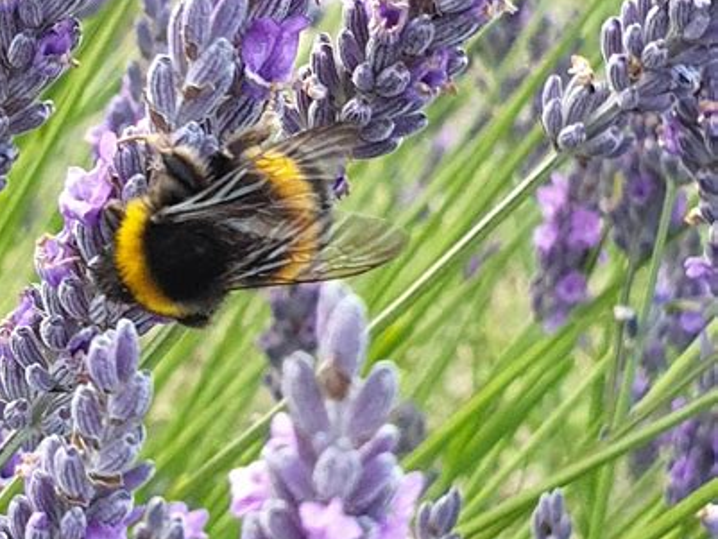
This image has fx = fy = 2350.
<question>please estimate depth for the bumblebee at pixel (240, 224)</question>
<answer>16.0 cm</answer>
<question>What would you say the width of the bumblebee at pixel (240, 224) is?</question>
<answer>0.9 cm</answer>
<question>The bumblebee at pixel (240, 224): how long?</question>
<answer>1.9 cm</answer>
